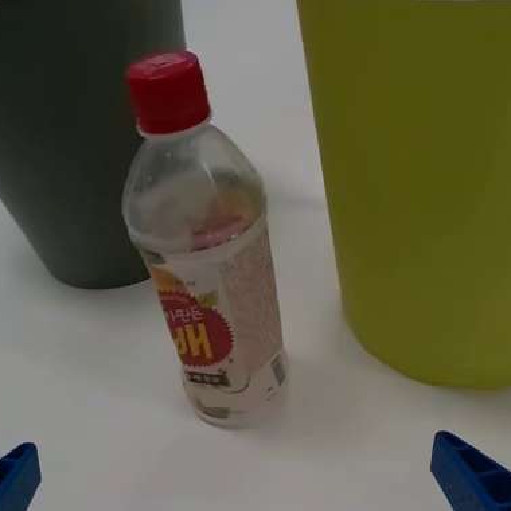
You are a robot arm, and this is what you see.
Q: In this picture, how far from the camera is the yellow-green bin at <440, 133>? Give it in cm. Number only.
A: 19.9
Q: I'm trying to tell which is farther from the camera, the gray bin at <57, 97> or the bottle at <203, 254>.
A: gray bin
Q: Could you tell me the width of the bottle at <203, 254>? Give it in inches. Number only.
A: 2.4
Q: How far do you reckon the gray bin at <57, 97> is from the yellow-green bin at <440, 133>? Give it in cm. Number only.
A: 22.4
